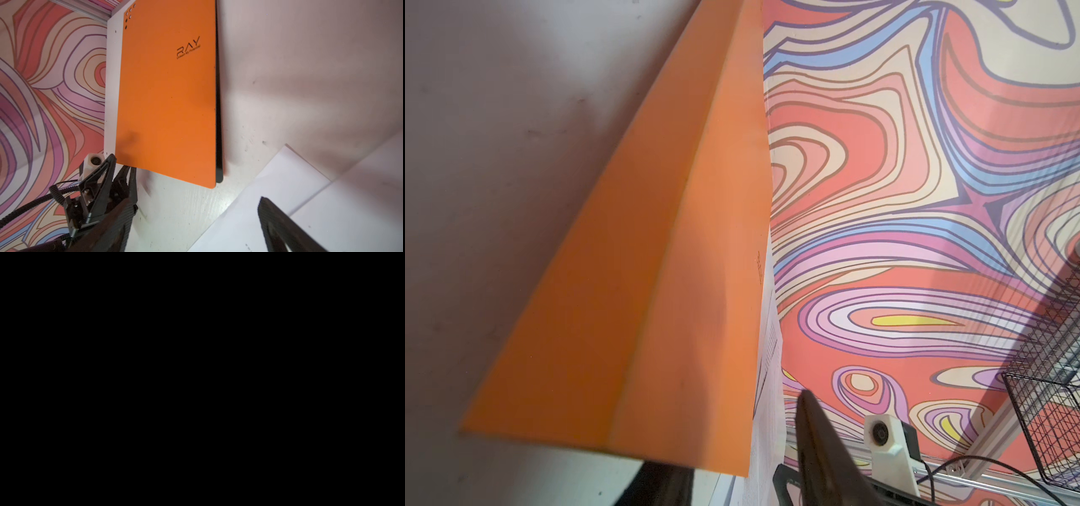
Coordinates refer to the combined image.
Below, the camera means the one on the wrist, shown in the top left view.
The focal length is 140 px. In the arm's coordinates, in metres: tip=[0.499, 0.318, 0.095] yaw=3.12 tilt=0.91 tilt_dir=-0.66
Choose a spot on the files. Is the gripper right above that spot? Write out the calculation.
Files: pixel (283, 196)
Going straight down, the gripper lands at: (244, 178)
Gap right in the image ≈ 0.035 m
Gap up in the image ≈ -0.007 m
Image right, in the arm's axes = (cos(yaw), sin(yaw)) = (cos(3.12), sin(3.12)) = (-1.000, 0.022)
Image up, in the arm's axes = (-sin(yaw), cos(yaw)) = (-0.022, -1.000)
Move = gap right * image right + gap up * image up = 0.035 * (-1.000, 0.022) + (-0.007) * (-0.022, -1.000) = (-0.035, 0.008) m
New position = tip + move = (0.499, 0.318) + (-0.035, 0.008) = (0.464, 0.326) m
Length of the move = sqrt((-0.035)^2 + 0.008^2) = 0.036 m
Lined up (within 0.02 m)? 0.036 >= 0.02, so no
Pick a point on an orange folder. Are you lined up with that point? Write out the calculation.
Orange folder: pixel (166, 98)
Going straight down, the gripper lands at: (244, 178)
Gap right in the image ≈ -0.110 m
Gap up in the image ≈ 0.091 m
Image right, in the arm's axes = (cos(yaw), sin(yaw)) = (cos(3.12), sin(3.12)) = (-1.000, 0.022)
Image up, in the arm's axes = (-sin(yaw), cos(yaw)) = (-0.022, -1.000)
Move = gap right * image right + gap up * image up = -0.110 * (-1.000, 0.022) + 0.091 * (-0.022, -1.000) = (0.108, -0.093) m
New position = tip + move = (0.499, 0.318) + (0.108, -0.093) = (0.607, 0.225) m
Length of the move = sqrt(0.108^2 + (-0.093)^2) = 0.143 m
Lined up (within 0.02 m)? 0.143 >= 0.02, so no
